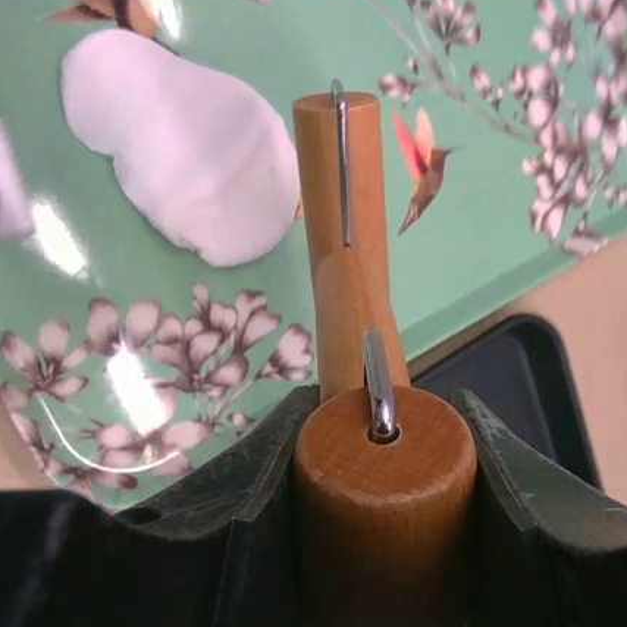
**To crop the wooden roller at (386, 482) out of this picture while leaving the dough in, which edge, right or left, should the crop come from? Return JSON.**
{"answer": "right"}

**When shrinking the frame from the right edge only, which survives the crop longest, the dough or the wooden roller? Return JSON.**
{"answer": "the dough"}

**If you scatter-plot the objects' pixel coordinates on matplotlib's default y-up axes without inverting them, which of the wooden roller or the dough is plotted lower? Return JSON.**
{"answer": "the dough"}

**Moving your eyes upward from the bottom of the picture, which do you hit first: the wooden roller or the dough? Return JSON.**
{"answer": "the wooden roller"}

**If this scene were split into depth-ordered layers for compositing, would the layer for the dough sit below the layer for the wooden roller? Return JSON.**
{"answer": "yes"}

